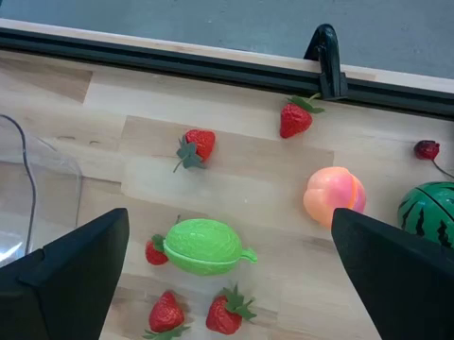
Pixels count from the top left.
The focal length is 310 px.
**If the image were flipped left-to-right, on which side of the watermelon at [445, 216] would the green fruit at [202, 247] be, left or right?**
right

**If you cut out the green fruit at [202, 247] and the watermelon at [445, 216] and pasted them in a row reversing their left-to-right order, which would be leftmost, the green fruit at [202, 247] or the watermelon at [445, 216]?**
the watermelon

